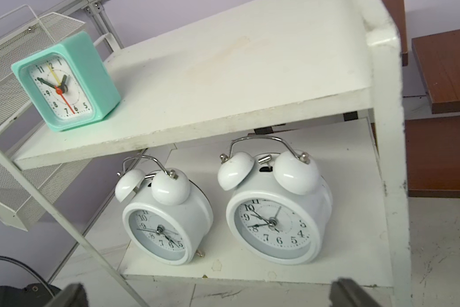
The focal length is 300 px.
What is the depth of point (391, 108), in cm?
13.7
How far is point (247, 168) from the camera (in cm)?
24.8
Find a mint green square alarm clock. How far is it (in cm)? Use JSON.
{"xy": [65, 80], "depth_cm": 22.9}
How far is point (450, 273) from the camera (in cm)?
36.0
